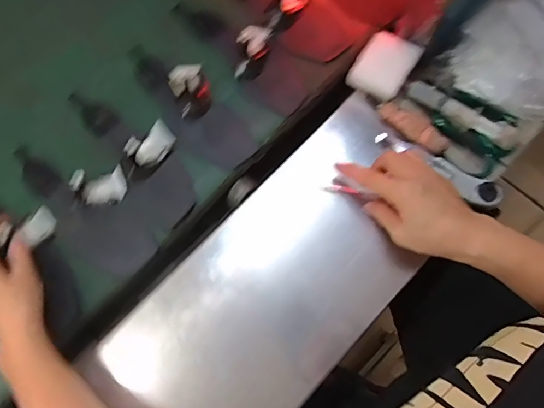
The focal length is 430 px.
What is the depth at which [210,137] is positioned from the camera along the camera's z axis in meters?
0.564

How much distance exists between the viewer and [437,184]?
43.8 cm

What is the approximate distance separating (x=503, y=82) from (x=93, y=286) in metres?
0.524

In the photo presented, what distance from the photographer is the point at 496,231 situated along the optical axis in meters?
0.412

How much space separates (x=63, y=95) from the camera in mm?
610

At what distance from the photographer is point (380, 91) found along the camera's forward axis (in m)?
0.534

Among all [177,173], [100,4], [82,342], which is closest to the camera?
[82,342]

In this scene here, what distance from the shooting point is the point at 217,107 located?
569mm

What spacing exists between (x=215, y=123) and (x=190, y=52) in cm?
12.2

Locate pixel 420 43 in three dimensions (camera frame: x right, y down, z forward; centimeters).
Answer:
(17.5, -18.9, 51.0)

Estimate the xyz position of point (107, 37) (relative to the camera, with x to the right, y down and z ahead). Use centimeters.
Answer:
(-23.2, -23.4, 60.8)

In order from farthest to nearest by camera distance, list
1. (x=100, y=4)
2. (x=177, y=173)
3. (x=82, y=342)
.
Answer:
(x=100, y=4), (x=177, y=173), (x=82, y=342)

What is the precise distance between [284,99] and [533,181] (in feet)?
3.812

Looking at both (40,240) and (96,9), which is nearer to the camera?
(40,240)

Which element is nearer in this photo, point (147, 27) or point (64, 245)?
point (64, 245)

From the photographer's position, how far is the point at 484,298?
485 mm

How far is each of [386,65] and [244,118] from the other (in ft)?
0.648

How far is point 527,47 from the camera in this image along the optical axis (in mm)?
507

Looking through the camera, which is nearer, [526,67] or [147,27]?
[526,67]

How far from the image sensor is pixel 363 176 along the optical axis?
0.468 metres

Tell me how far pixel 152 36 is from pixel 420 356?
1.851ft

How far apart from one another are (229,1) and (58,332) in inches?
19.54

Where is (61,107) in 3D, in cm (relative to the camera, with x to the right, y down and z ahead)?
(-29.8, -13.6, 61.1)
